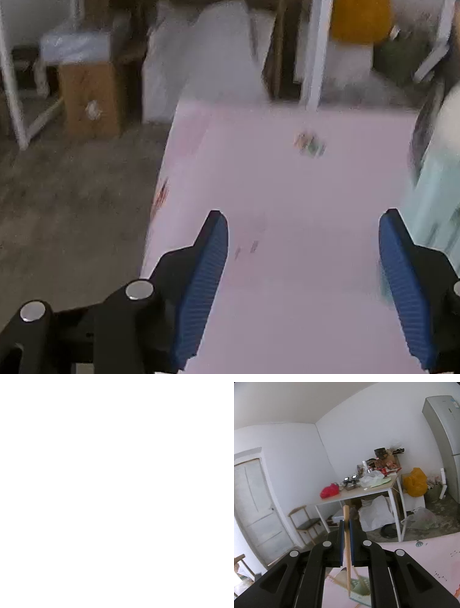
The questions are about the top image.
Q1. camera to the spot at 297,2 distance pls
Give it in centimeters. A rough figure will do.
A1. 160 cm

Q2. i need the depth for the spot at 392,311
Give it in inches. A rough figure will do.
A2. 11 in

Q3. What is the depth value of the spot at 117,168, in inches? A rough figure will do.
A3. 49 in

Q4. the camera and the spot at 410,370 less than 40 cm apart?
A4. yep

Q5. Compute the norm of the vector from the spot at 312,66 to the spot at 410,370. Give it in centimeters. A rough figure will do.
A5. 88 cm

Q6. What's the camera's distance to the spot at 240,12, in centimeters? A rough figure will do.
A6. 141 cm

